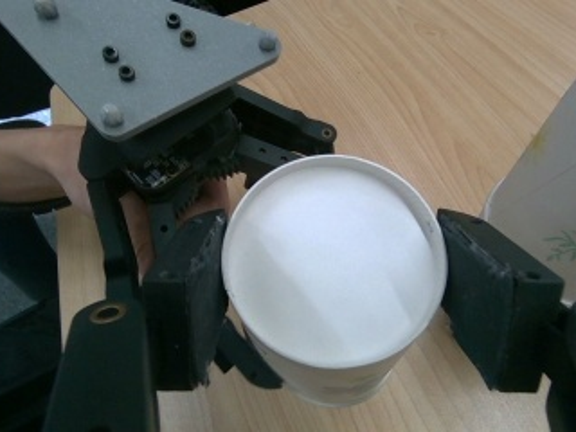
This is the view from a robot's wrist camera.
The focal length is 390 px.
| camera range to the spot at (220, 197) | 0.21 m |
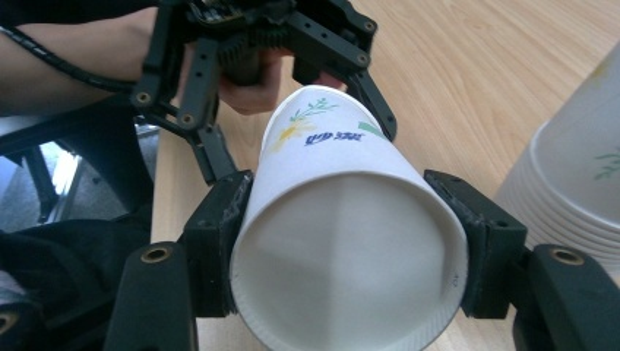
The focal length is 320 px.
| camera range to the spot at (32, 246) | 0.32 m |
